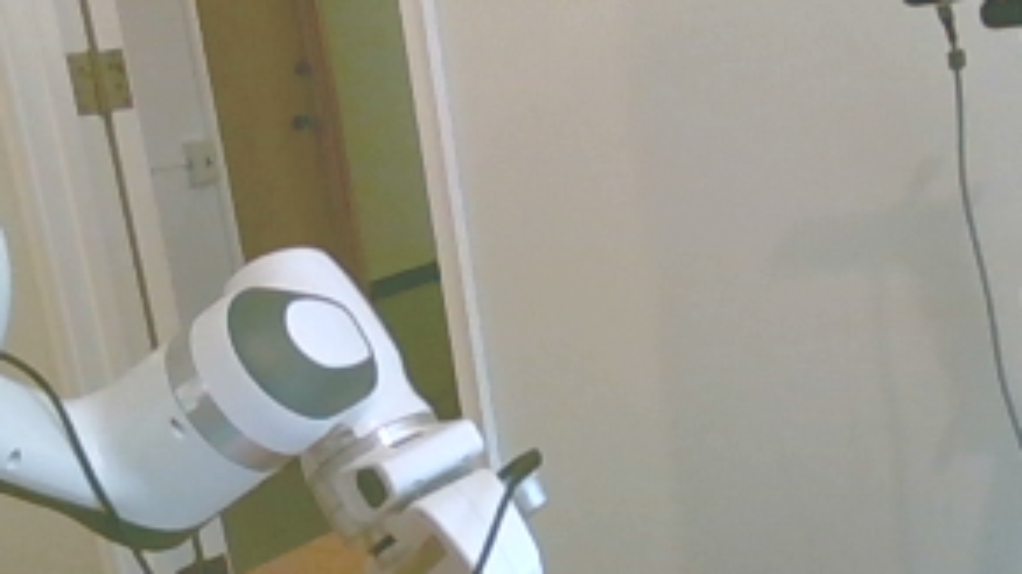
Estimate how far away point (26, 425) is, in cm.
71.3
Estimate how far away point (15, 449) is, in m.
0.700
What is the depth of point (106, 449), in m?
0.756
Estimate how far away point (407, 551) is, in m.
0.827
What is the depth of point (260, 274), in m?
0.805
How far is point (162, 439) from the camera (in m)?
0.744
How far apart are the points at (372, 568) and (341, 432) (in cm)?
12.6
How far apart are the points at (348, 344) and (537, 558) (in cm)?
15.7
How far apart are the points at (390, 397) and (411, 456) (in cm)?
6.5
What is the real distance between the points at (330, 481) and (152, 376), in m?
0.123
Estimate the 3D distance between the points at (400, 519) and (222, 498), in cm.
10.0
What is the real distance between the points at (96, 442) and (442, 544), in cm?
19.8
